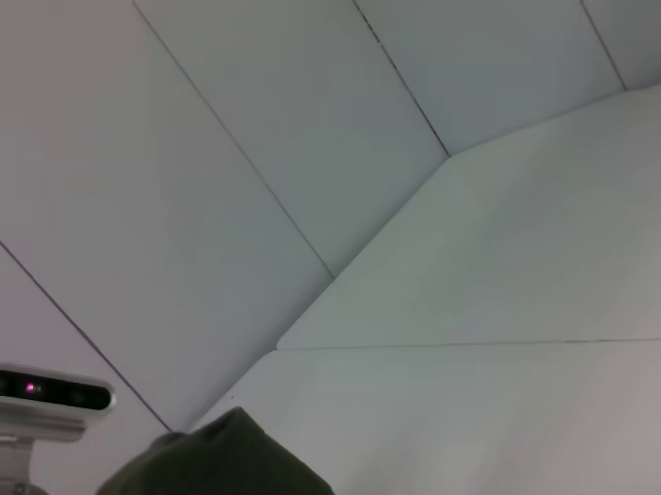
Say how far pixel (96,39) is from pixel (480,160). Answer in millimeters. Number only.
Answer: 680
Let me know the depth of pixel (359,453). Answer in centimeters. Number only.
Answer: 61.1
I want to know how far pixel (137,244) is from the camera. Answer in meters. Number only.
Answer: 0.950
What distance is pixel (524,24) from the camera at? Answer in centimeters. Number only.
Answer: 104.0
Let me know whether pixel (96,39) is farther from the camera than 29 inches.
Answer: Yes.
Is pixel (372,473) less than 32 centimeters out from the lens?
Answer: No.
